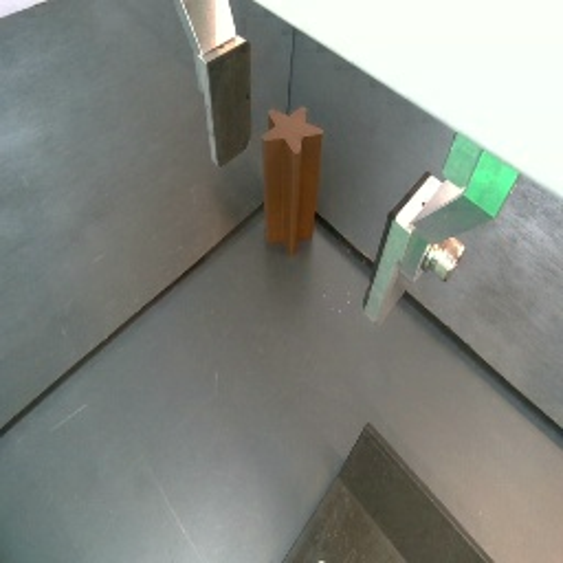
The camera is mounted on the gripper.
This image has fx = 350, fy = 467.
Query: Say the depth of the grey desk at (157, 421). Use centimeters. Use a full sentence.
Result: The grey desk at (157, 421) lies at roughly 28.9 centimeters from the camera.
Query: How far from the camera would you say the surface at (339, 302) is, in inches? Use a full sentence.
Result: The range from the camera to the surface at (339, 302) is 13.6 inches.
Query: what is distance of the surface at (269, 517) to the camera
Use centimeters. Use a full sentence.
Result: The distance from the camera to the surface at (269, 517) is 25.6 centimeters.
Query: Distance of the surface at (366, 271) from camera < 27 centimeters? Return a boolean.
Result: False
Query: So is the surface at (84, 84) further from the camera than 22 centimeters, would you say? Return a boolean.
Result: True
